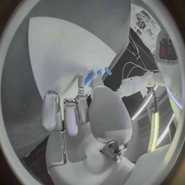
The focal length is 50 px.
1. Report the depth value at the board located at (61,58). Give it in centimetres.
5.6 cm.
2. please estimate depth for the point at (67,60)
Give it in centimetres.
6.5 cm.
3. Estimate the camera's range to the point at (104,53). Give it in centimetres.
14.1 cm.
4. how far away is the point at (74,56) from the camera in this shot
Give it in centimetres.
7.1 cm.
